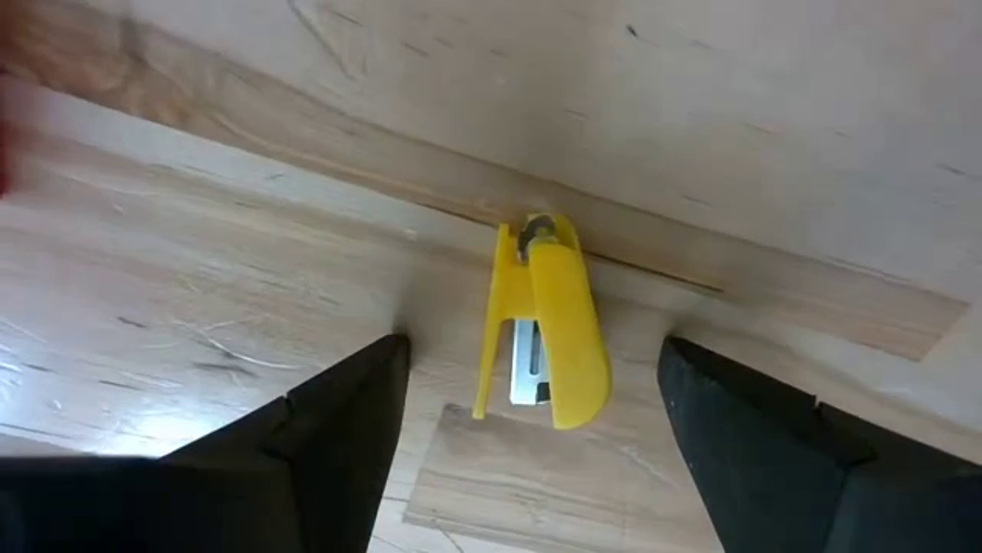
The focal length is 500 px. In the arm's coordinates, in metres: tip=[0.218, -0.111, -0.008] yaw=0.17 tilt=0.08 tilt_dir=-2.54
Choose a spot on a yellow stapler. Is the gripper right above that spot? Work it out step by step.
Yellow stapler: at (548, 321)
Where the gripper would land: (540, 367)
Error right in the image ≈ 0.001 m
Error up in the image ≈ 0.021 m
Image right, in the arm's axes = (cos(yaw), sin(yaw)) = (cos(0.17), sin(0.17)) = (0.986, 0.169)
Image up, in the arm's axes = (-sin(yaw), cos(yaw)) = (-0.169, 0.986)
Move = error right * image right + error up * image up = 0.001 * (0.986, 0.169) + 0.021 * (-0.169, 0.986) = (-0.003, 0.021) m
Goal = tip + move = (0.218, -0.111) + (-0.003, 0.021) = (0.215, -0.090) m
Distance to move = sqrt((-0.003)^2 + 0.021^2) = 0.021 m
Lined up (within 0.02 m)? 0.021 >= 0.02, so no
